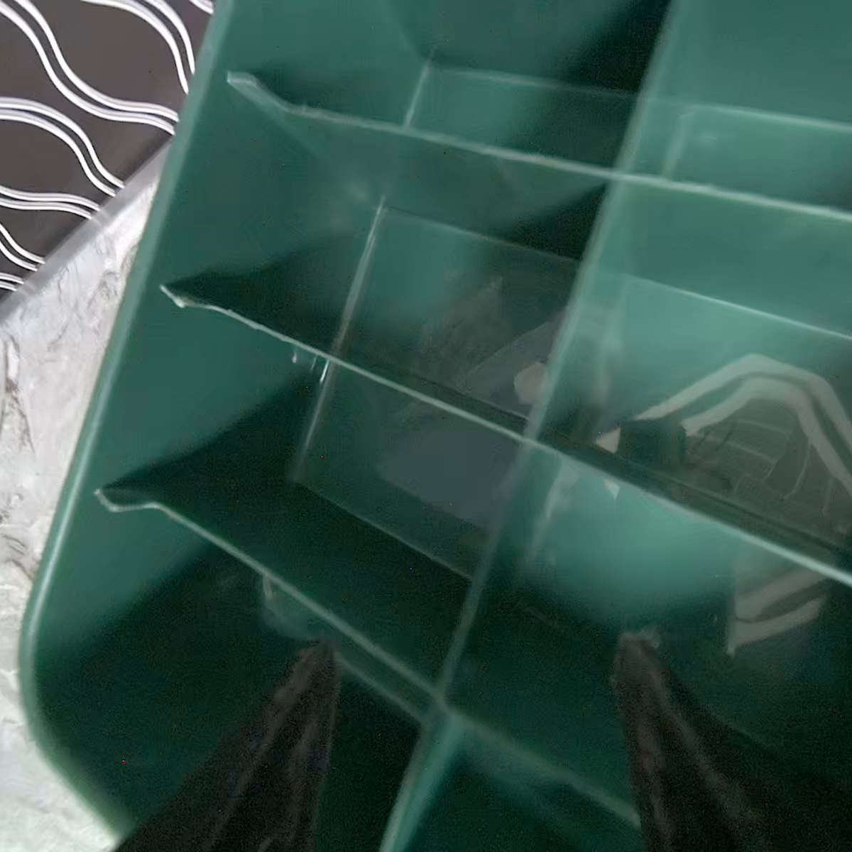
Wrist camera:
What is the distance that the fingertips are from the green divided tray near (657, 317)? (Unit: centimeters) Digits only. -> 12.6
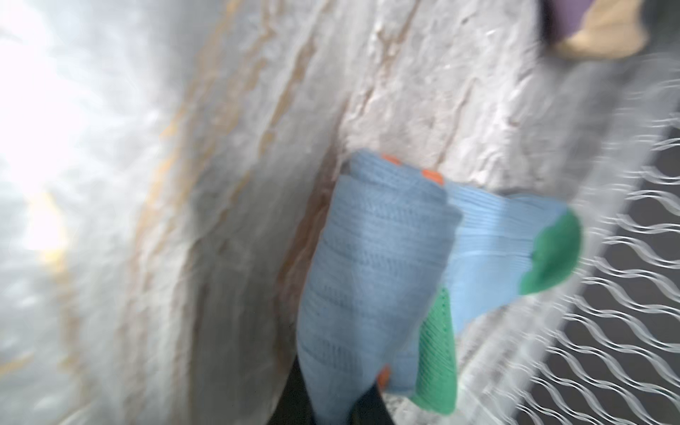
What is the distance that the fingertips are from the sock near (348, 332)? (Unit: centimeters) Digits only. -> 4.1
